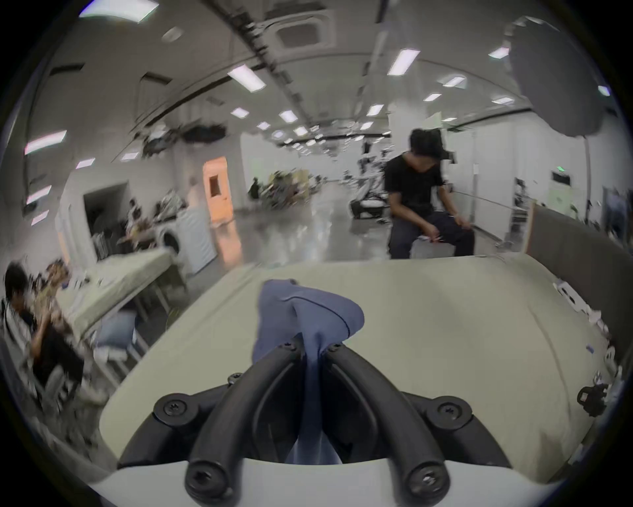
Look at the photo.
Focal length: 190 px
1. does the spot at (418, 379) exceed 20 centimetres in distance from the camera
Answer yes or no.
Yes
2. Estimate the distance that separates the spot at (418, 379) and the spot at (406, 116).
648.7 centimetres
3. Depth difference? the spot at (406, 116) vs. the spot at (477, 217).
178.8 centimetres
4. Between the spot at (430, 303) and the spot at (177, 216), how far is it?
264.1 centimetres
